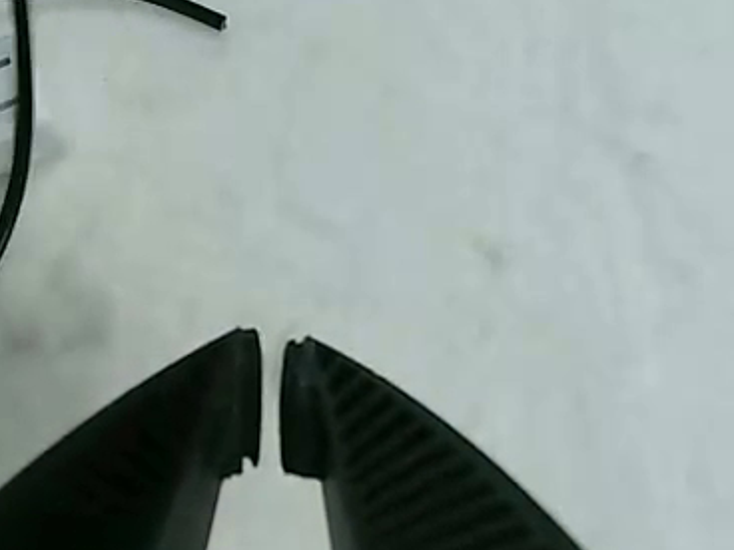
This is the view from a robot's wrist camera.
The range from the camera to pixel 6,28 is 25 cm.
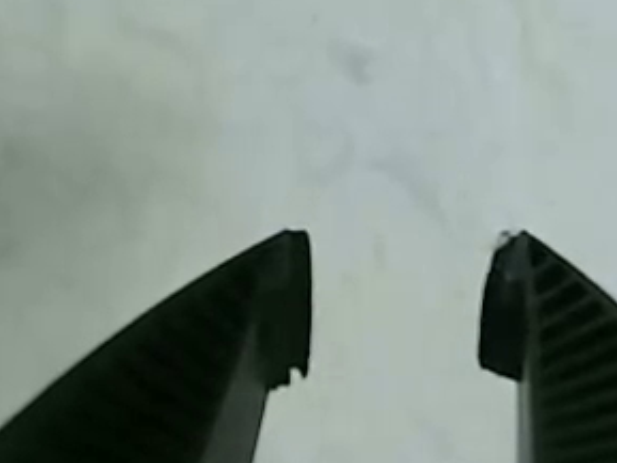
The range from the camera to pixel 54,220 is 23 cm.
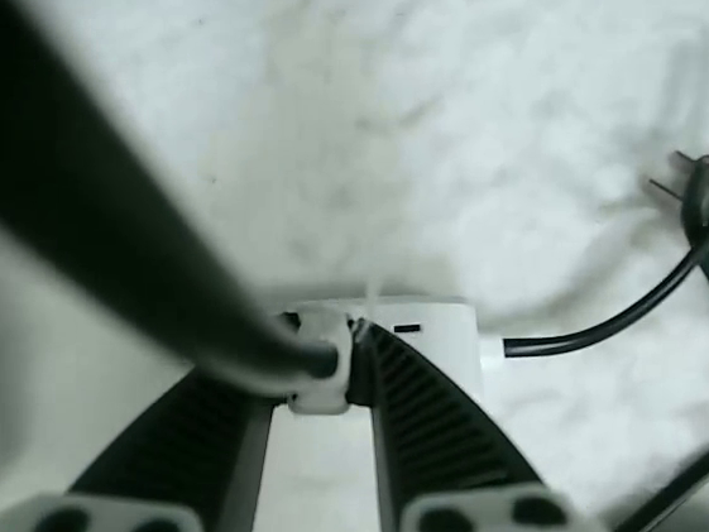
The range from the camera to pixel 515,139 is 17 cm.
